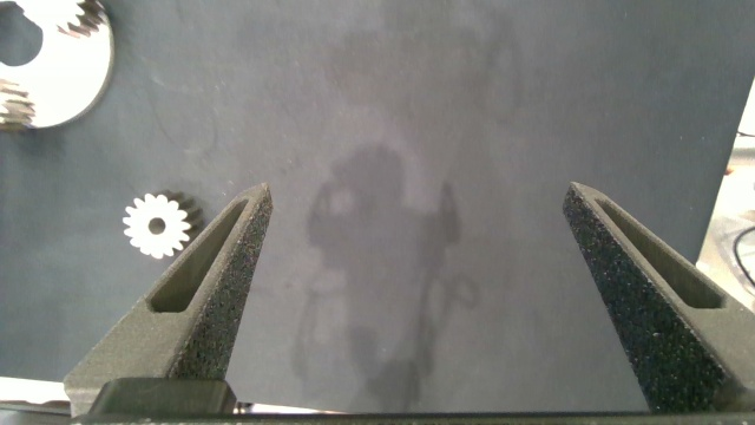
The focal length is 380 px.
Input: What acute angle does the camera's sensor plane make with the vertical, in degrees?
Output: 80°
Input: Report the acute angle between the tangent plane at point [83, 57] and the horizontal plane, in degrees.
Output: 4°
